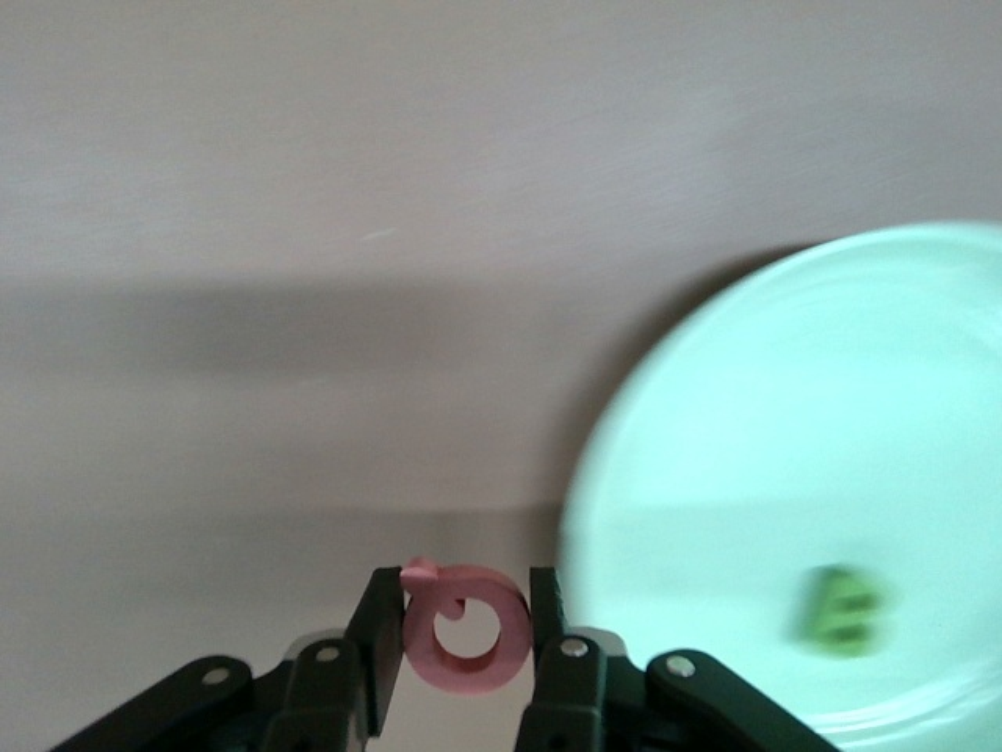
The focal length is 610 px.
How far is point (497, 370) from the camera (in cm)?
19.7
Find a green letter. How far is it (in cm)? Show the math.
Location: (843, 610)
Endpoints: (826, 652), (854, 569)
Span in pixels = sqrt((854 - 826)**2 + (652 - 569)**2) = 88 px
Physical span ~ 3.1 cm
Distance = focal length * physical span / span in pixels = 610 * 3.1 / 88 = 21.5 cm
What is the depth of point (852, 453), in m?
0.201
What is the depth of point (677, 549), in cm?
20.5
